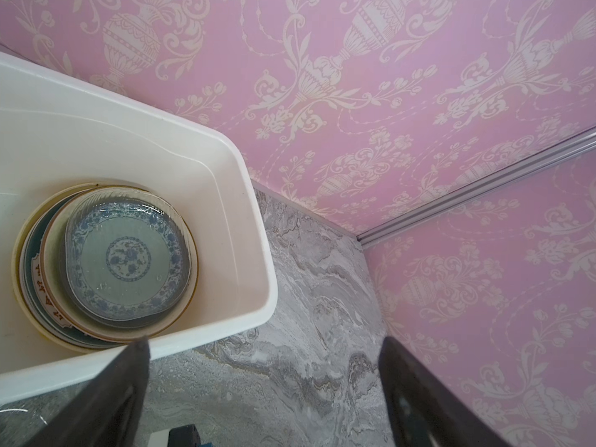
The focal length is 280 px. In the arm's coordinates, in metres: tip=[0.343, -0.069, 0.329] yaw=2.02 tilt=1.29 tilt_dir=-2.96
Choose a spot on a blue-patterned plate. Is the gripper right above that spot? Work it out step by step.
Blue-patterned plate: at (127, 259)
Spot straight below the gripper: (33, 422)
Offset right in the picture ~ 0.022 m
Offset up in the picture ~ 0.148 m
Picture right, in the arm's axes = (cos(yaw), sin(yaw)) = (cos(2.02), sin(2.02)) = (-0.434, 0.901)
Picture up, in the arm's axes = (-sin(yaw), cos(yaw)) = (-0.901, -0.434)
Move = offset right * picture right + offset up * picture up = 0.022 * (-0.434, 0.901) + 0.148 * (-0.901, -0.434) = (-0.143, -0.044) m
Goal = tip + move = (0.343, -0.069) + (-0.143, -0.044) = (0.200, -0.113) m
Distance to move = sqrt((-0.143)**2 + (-0.044)**2) = 0.150 m
Lined up (within 0.02 m)? 0.150 >= 0.02, so no
